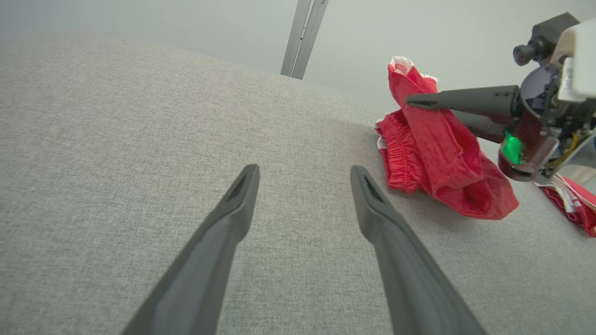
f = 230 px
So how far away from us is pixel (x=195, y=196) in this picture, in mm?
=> 174 mm.
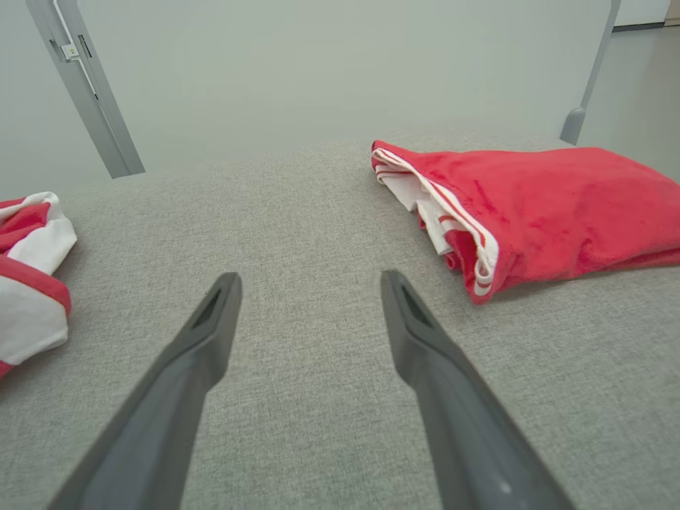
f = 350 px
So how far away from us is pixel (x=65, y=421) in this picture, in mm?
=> 156 mm.
